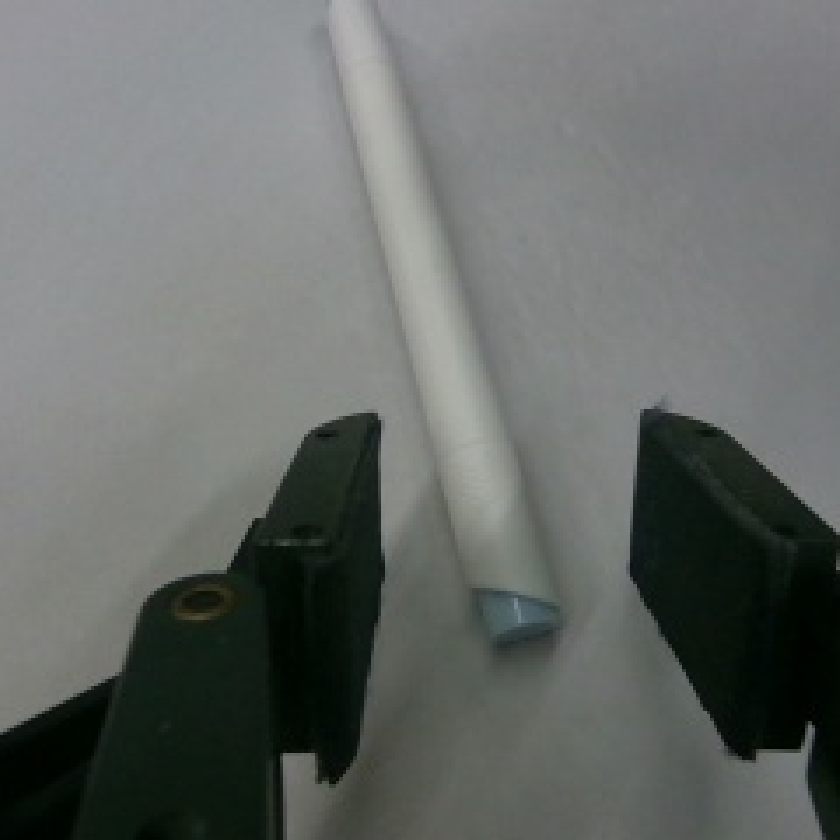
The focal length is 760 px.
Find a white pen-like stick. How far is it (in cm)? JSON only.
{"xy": [481, 477], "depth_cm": 11.8}
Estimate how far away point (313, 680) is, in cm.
7.1
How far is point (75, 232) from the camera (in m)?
0.152
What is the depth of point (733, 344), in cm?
14.5
